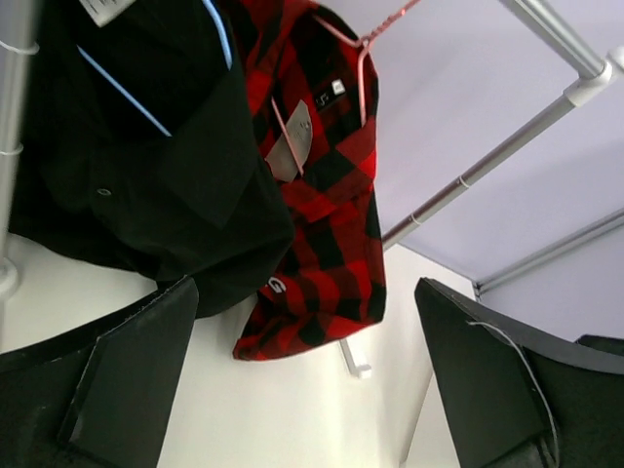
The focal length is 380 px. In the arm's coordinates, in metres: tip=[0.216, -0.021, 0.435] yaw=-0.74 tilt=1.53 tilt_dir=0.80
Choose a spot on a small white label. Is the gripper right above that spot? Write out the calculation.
Small white label: at (338, 87)
Going straight down, the gripper lands at: (106, 444)
Error right in the picture ≈ 0.050 m
Error up in the picture ≈ 0.236 m
Picture right, in the arm's axes = (cos(yaw), sin(yaw)) = (cos(-0.74), sin(-0.74)) = (0.738, -0.674)
Picture up, in the arm's axes = (-sin(yaw), cos(yaw)) = (0.674, 0.738)
Move = error right · picture right + error up · picture up = 0.050 · (0.738, -0.674) + 0.236 · (0.674, 0.738) = (0.196, 0.140) m
New position = tip + move = (0.216, -0.021) + (0.196, 0.140) = (0.412, 0.119) m
Length of the move = √(0.196² + 0.140²) = 0.241 m
Lined up (within 0.02 m)? 0.241 ≥ 0.02, so no
